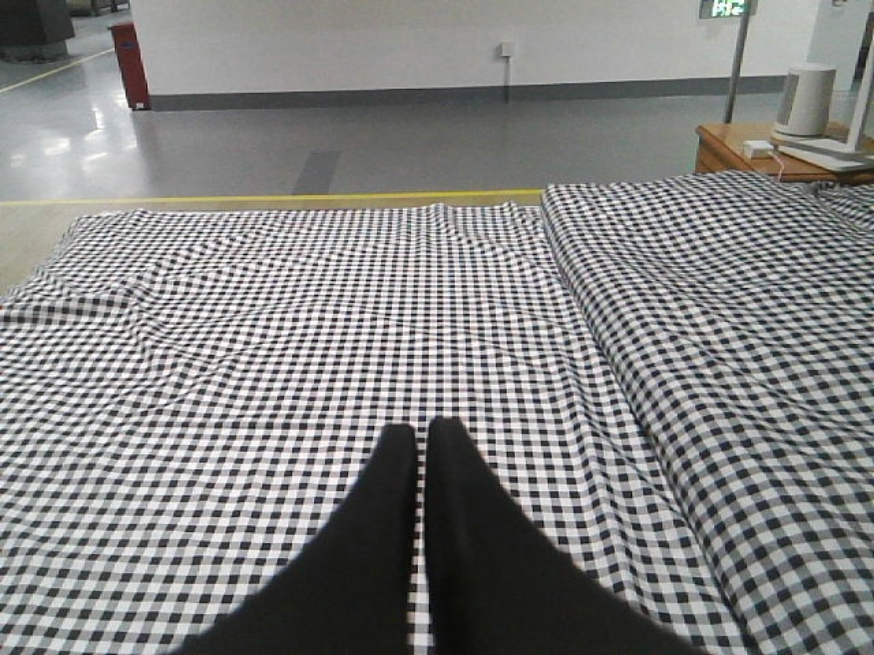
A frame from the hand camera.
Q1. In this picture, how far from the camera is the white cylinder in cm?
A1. About 180 cm.

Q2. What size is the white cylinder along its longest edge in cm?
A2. About 18 cm.

